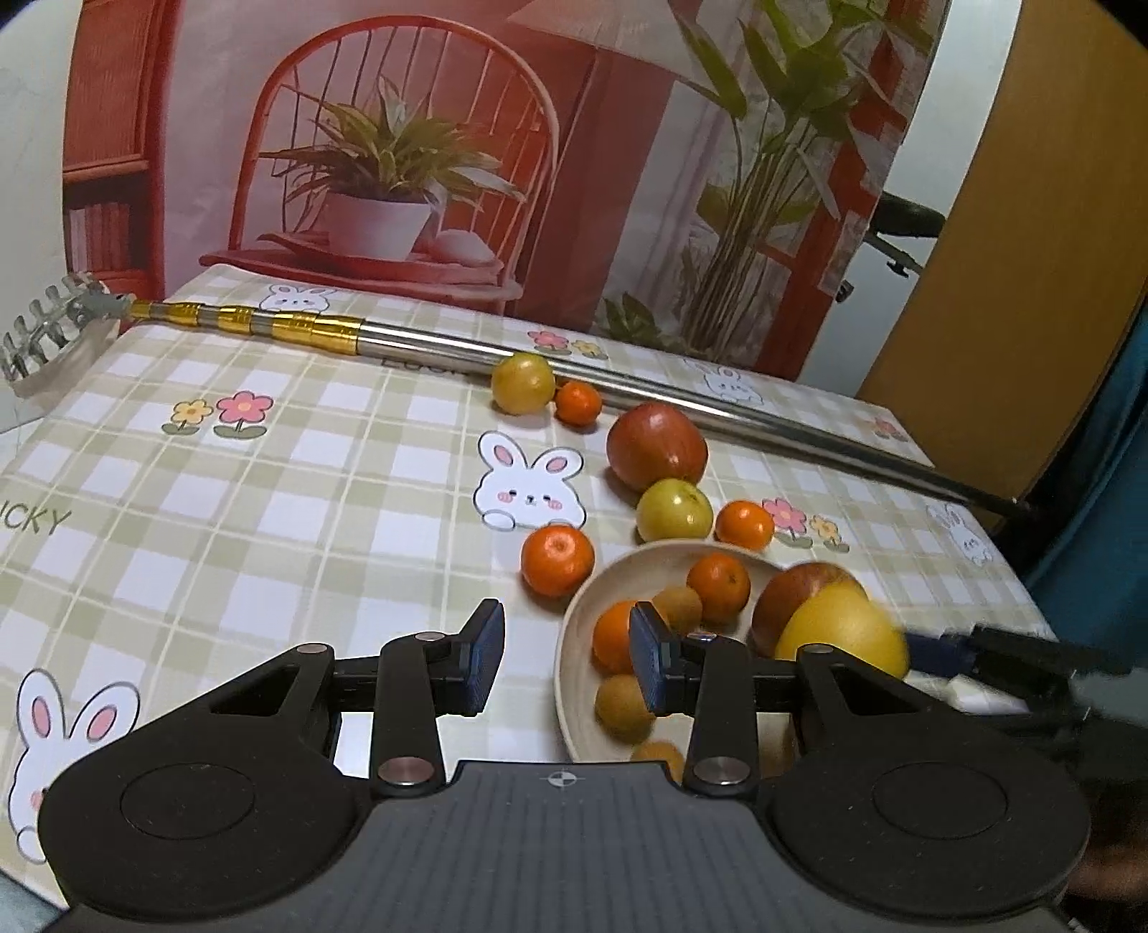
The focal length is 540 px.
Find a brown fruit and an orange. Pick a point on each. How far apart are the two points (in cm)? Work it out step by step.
Brown fruit: pixel (651, 445), depth ~ 33.9 cm
Orange: pixel (556, 562), depth ~ 26.8 cm
Gap in the image plane ~ 8.7 cm
Depth gap = 33.9 - 26.8 = 7.1 cm
Distance = sqrt(gap in the image plane**2 + depth gap**2) = sqrt(8.7**2 + 7.1**2) = 11.2 cm
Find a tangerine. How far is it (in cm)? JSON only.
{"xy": [719, 578], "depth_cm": 28.2}
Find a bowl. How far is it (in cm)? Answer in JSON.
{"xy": [659, 565], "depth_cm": 29.6}
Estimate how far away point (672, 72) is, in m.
0.529
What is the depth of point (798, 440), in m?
0.470
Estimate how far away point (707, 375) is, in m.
0.571
